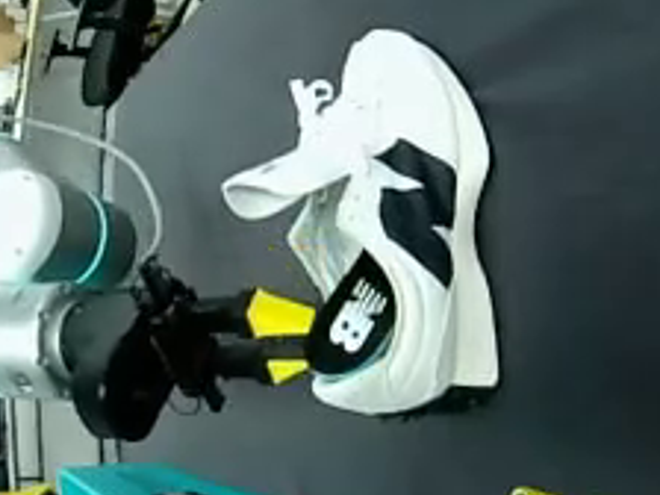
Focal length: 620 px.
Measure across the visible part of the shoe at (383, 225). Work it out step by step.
True size: about 25.0 cm
Edge pixels: (316, 81), (460, 388)
Size in the image = sqrt((460 - 316)^2 + (388 - 81)^2) = 339 px
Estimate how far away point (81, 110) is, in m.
3.459
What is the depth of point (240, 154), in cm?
73.5
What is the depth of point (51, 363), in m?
0.444
